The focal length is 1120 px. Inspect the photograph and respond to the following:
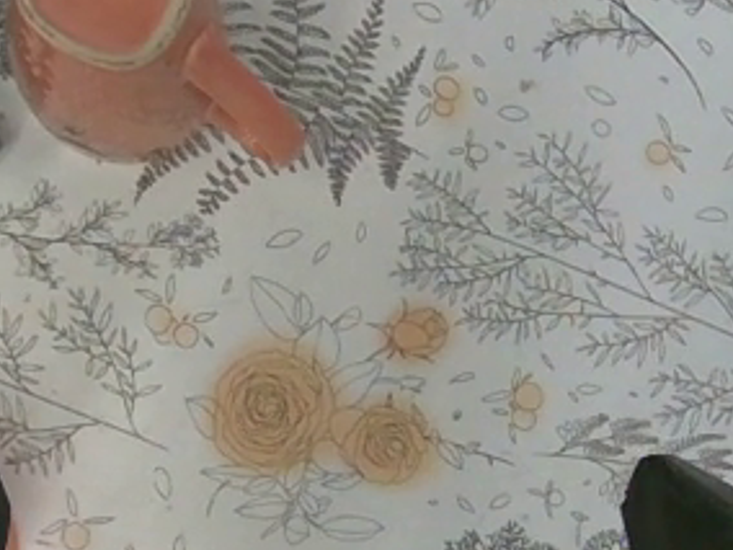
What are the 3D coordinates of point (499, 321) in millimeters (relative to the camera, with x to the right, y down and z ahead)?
(45, 17, 388)

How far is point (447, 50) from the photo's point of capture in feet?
1.278

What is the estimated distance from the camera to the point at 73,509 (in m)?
0.362

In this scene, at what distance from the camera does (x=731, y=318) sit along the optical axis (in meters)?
0.402

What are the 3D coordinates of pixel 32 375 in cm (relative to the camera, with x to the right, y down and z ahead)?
(-11.0, 3.3, 36.2)

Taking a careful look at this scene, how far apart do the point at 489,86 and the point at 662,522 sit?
27.2cm

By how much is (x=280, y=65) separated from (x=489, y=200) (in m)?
0.085

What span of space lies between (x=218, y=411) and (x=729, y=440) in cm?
18.2

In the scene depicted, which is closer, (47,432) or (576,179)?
(47,432)

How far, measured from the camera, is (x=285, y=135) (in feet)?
1.086

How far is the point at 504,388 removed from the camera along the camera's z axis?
388 millimetres

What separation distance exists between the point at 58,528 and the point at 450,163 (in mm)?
180

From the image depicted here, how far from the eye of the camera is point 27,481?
1.182 ft

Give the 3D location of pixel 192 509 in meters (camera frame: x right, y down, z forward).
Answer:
(-0.059, 0.079, 0.369)

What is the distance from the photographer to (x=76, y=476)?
363mm

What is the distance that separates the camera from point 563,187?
0.394m

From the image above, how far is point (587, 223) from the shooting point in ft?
1.296

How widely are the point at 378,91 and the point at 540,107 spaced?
0.057 m

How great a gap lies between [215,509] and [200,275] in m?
0.079
